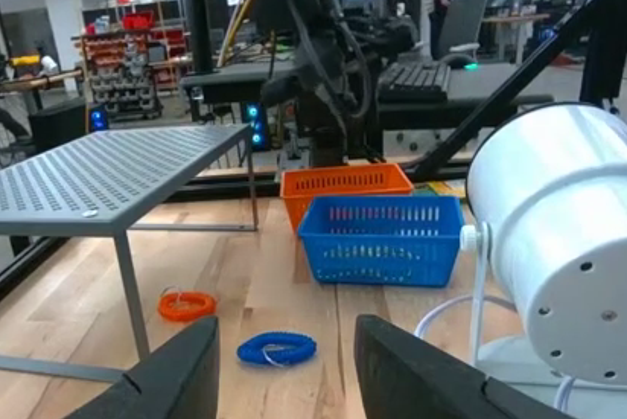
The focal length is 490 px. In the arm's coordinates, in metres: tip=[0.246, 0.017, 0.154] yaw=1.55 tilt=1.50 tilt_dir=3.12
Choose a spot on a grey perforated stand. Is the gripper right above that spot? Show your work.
Grey perforated stand: pixel (79, 191)
Going straight down, the gripper lands: below the picture
Offset right in the picture ≈ -0.149 m
Offset up in the picture ≈ 0.289 m
Picture right, in the arm's axes = (cos(yaw), sin(yaw)) = (cos(1.55), sin(1.55)) = (0.021, 1.000)
Picture up, in the arm's axes = (-sin(yaw), cos(yaw)) = (-1.000, 0.021)
Move = offset right × picture right + offset up × picture up = -0.149 × (0.021, 1.000) + 0.289 × (-1.000, 0.021) = (-0.292, -0.143) m
Target = tip + move = (0.246, 0.017) + (-0.292, -0.143) = (-0.046, -0.126) m
Length of the move = √((-0.292)² + (-0.143)²) = 0.325 m
Lined up (within 0.02 m)? 0.325 ≥ 0.02, so no
